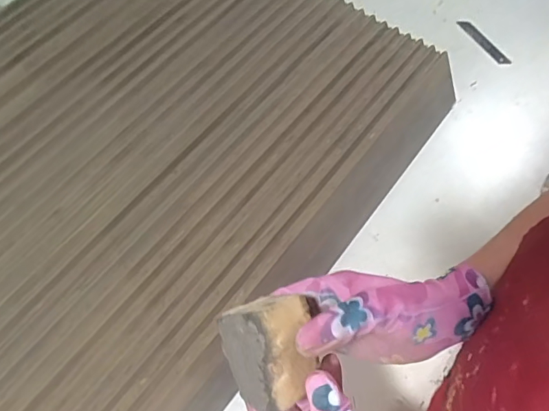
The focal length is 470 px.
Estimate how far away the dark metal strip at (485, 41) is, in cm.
68.8
